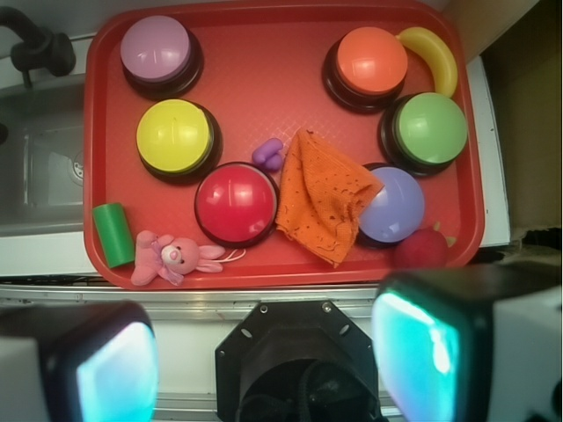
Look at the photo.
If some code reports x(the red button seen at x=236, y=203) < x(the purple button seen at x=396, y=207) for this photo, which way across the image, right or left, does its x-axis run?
Right.
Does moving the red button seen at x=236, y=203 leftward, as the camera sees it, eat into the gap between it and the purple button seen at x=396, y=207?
No.
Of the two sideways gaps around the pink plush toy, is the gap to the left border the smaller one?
Yes.
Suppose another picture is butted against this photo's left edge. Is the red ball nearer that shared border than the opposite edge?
No.
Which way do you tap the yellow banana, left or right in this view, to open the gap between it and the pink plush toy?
Right.
